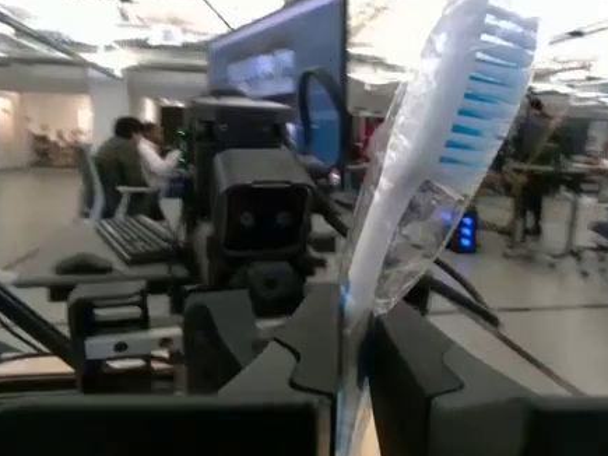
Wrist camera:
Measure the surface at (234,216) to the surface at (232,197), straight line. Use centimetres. 1.0
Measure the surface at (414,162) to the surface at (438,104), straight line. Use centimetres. 1.1
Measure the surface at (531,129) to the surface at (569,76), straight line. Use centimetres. 92.6
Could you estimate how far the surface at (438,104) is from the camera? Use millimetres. 79
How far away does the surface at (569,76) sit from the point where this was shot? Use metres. 4.873
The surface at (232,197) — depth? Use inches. 9.0
